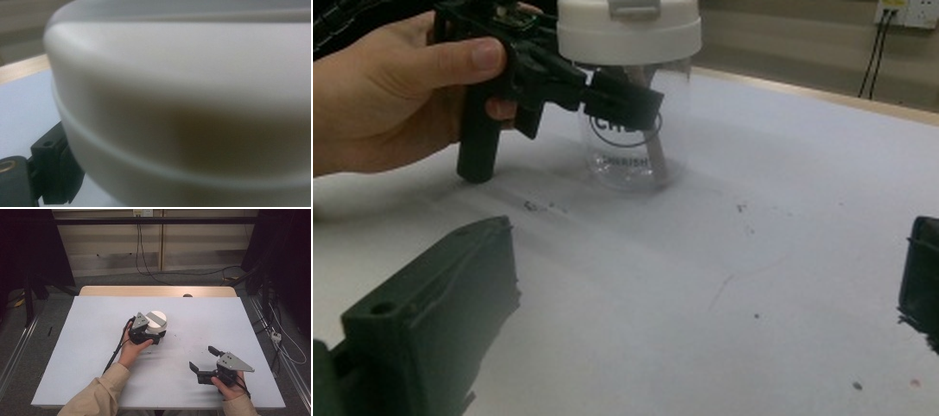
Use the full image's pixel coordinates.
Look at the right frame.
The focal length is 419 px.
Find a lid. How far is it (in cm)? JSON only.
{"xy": [631, 23], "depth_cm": 20.6}
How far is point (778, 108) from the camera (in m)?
0.407
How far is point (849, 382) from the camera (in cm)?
15.5
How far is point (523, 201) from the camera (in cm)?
26.5
